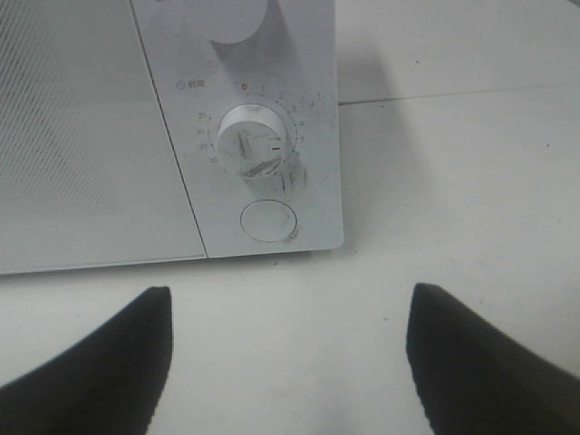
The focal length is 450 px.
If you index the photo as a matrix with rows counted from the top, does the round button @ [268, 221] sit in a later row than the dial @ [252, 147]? yes
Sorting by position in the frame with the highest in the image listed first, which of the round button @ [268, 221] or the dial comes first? the dial
